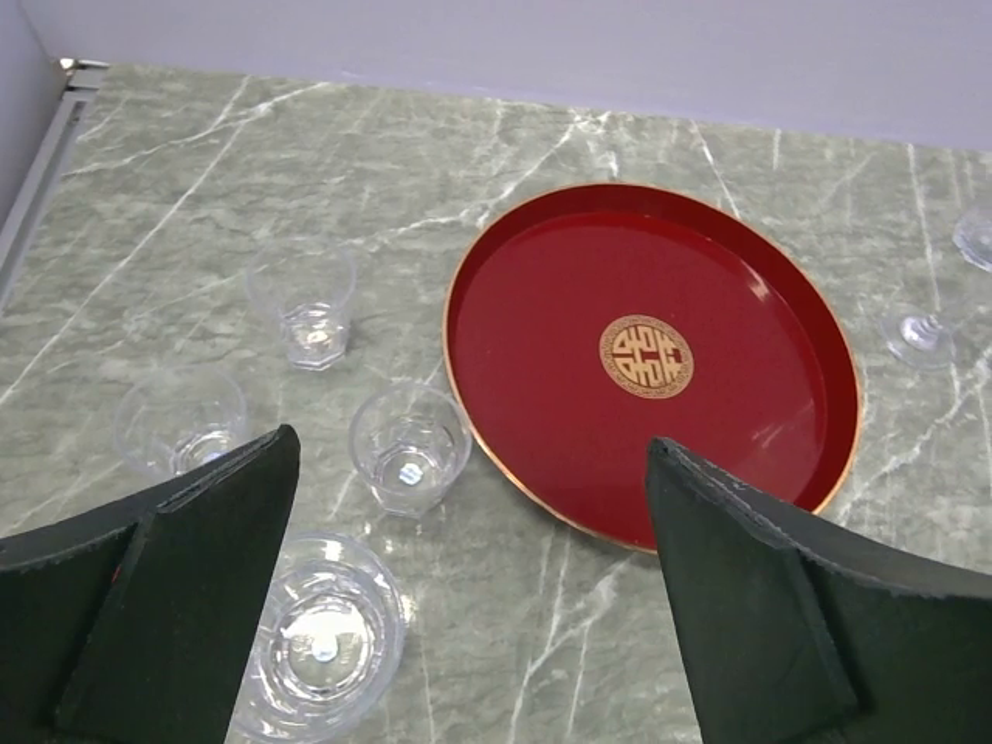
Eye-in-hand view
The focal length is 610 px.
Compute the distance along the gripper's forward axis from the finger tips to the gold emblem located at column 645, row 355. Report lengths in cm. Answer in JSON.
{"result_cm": 21.6}

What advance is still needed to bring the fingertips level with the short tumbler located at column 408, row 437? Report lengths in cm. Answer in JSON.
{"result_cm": 13.8}

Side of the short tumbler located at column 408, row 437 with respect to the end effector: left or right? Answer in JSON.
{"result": "left"}

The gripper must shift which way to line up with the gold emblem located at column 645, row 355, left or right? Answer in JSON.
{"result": "right"}

